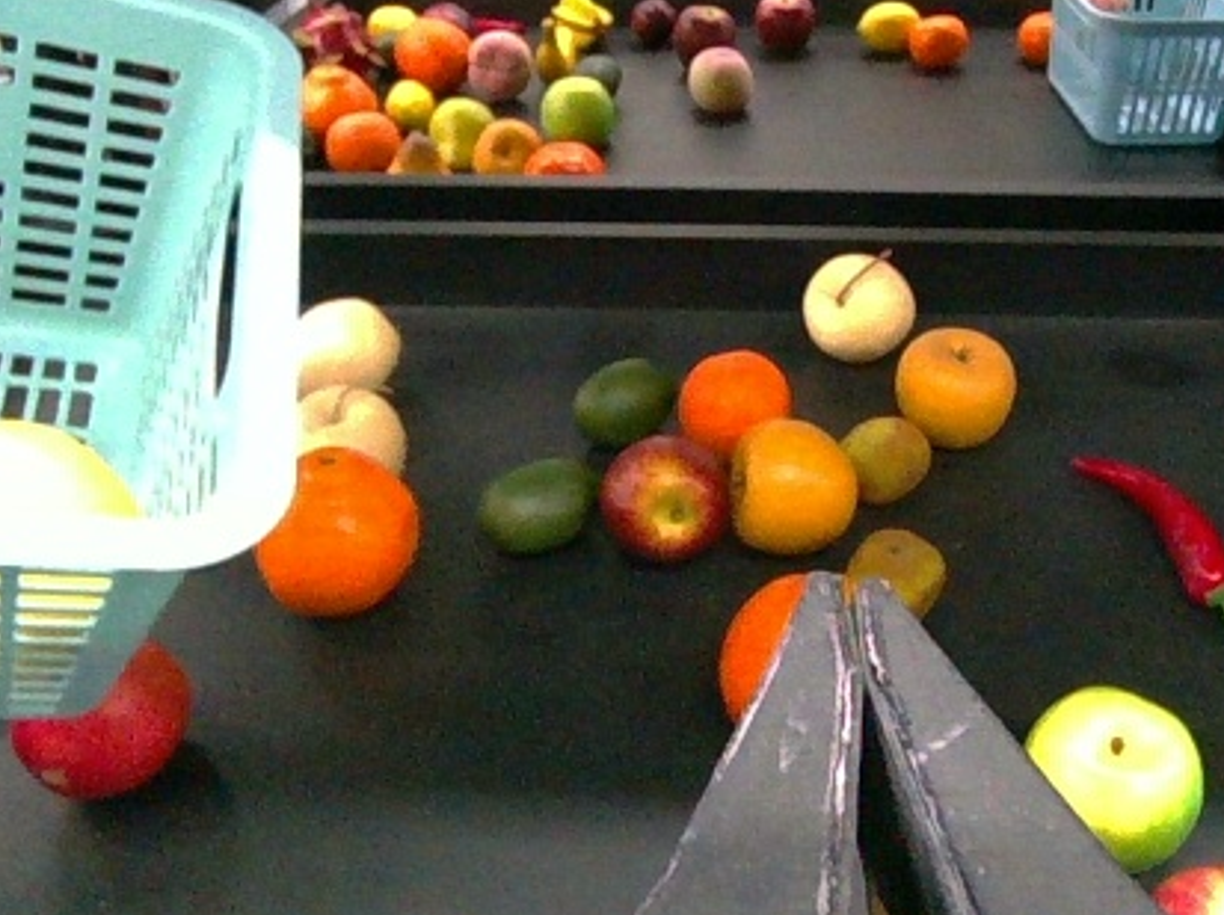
Q: Am I right that the large orange at (789, 472) is wider than 5.7 centimeters?
1: Yes 2: No
A: 1: Yes
Q: Where along the depth axis is the large orange at (789, 472), counting from the camera?
1: 122.9 centimeters 2: 72.0 centimeters
A: 2: 72.0 centimeters
Q: For this image, determine the depth of the red chili at (1204, 564).
1: 49.2 centimeters 2: 70.0 centimeters
A: 2: 70.0 centimeters
